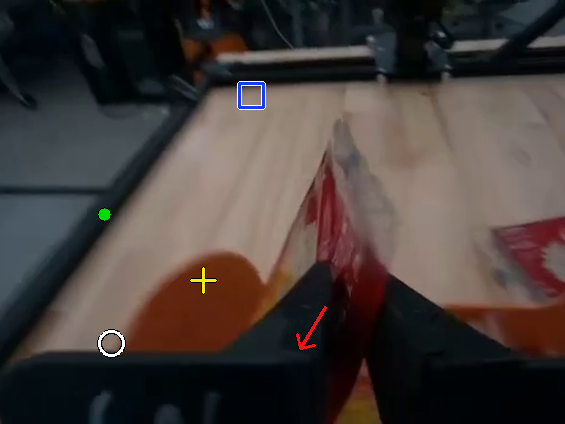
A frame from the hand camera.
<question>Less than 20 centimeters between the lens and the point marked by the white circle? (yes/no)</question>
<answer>No.</answer>
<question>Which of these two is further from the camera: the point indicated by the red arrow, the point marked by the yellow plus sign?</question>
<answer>The point marked by the yellow plus sign.</answer>
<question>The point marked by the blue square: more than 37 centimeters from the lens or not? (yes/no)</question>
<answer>Yes.</answer>
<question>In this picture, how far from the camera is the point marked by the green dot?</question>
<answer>44.3 centimeters.</answer>
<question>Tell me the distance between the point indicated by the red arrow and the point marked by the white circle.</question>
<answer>30.7 centimeters.</answer>
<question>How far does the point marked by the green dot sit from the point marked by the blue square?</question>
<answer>34.5 centimeters.</answer>
